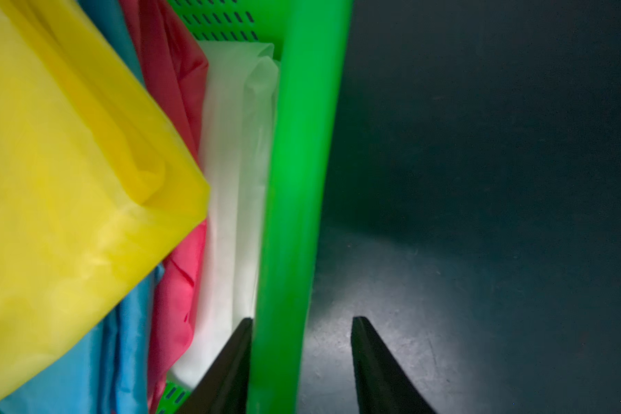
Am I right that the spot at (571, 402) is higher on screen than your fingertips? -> no
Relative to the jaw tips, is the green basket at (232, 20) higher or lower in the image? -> higher
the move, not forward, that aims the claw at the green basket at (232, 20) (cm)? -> 3.8 to the left, 11.3 up
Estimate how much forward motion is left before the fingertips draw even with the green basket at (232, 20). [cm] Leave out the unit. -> 8.5
